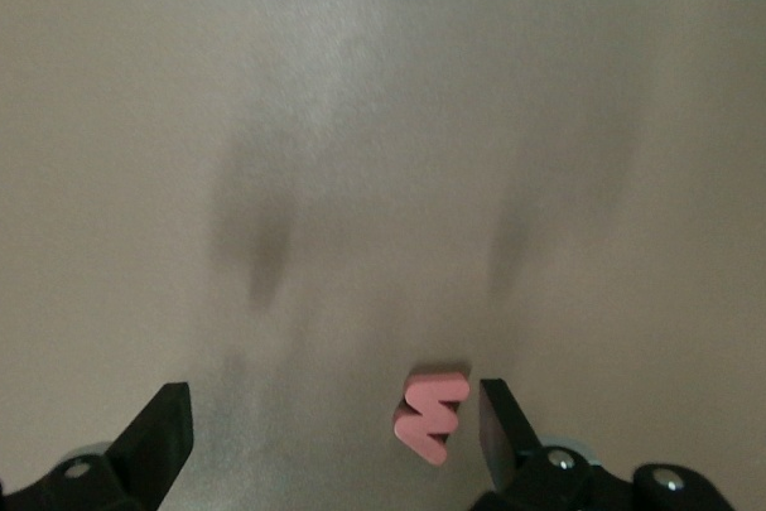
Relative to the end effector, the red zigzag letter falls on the right.
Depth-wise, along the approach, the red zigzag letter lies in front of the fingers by 2 cm.
